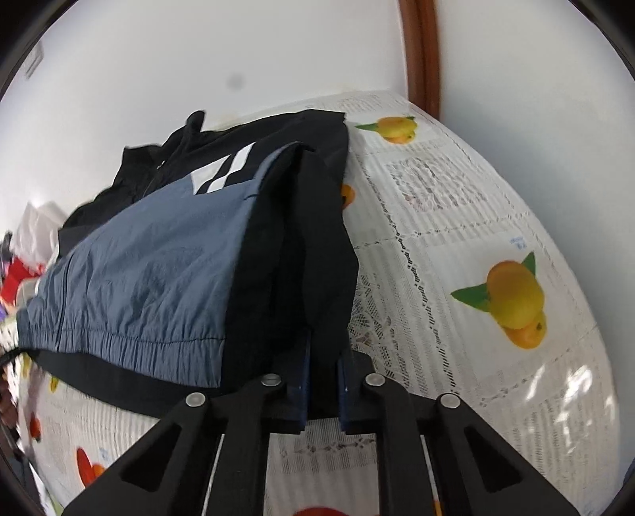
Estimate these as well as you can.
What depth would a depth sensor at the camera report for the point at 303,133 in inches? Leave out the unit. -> 9.9
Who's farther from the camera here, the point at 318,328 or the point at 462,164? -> point at 462,164
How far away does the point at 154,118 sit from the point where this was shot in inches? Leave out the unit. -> 13.6
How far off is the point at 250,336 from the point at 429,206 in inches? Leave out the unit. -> 6.6
